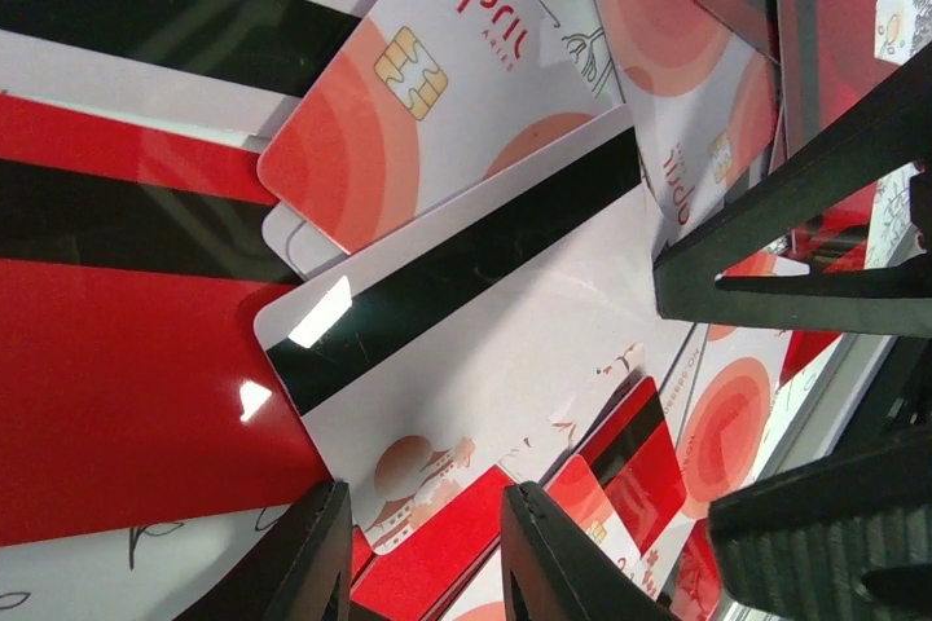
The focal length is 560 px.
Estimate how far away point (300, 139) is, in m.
0.078
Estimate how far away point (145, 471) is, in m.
0.077
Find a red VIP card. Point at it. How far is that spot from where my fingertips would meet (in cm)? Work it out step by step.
Where the fingertips would meet: pixel (428, 511), depth: about 9.5 cm
Red VIP card: pixel (105, 419), depth: about 7.3 cm
Forward = object depth - fingertip depth = 7.3 - 9.5 = -2.2 cm
Right of the fingertips: about -4.3 cm
Down from the fingertips: about -2.0 cm
Distance = sqrt(forward^2 + right^2 + down^2) = sqrt((-2.2)^2 + (-4.3)^2 + (-2.0)^2) = 5.2 cm
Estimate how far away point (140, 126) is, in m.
0.067
